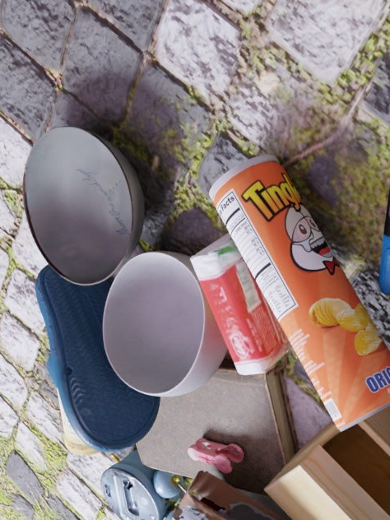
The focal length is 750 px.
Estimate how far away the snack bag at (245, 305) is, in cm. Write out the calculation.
Edge pixels: (206, 246), (268, 371)
True span: about 11.8 cm
Span in the image = sqrt((268 - 206)^2 + (371 - 246)^2) = 140 px
Depth = focal length * true span / span in the image = 750 * 11.8 / 140 = 63.2 cm
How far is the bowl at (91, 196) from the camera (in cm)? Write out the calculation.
Edge pixels: (81, 128), (81, 285)
True span: about 14.7 cm
Span in the image = 285 - 128 = 157 px
Depth = focal length * true span / span in the image = 750 * 14.7 / 157 = 70.2 cm
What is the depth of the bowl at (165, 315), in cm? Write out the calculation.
Edge pixels: (164, 251), (164, 397)
True span: about 13.6 cm
Span in the image = 397 - 251 = 146 px
Depth = focal length * true span / span in the image = 750 * 13.6 / 146 = 69.9 cm
